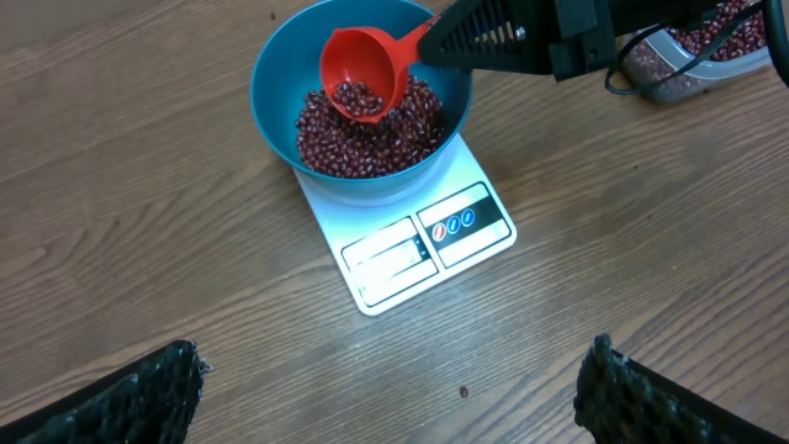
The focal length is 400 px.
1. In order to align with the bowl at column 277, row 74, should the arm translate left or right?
Left.
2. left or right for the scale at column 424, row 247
Right.
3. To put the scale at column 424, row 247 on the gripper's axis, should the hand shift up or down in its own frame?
Down.
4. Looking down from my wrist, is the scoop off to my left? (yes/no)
Yes.
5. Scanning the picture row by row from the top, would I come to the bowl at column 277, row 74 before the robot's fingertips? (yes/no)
Yes.
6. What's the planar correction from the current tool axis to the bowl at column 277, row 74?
Left 97 millimeters; up 37 millimeters.
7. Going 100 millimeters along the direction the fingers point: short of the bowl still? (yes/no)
Yes.
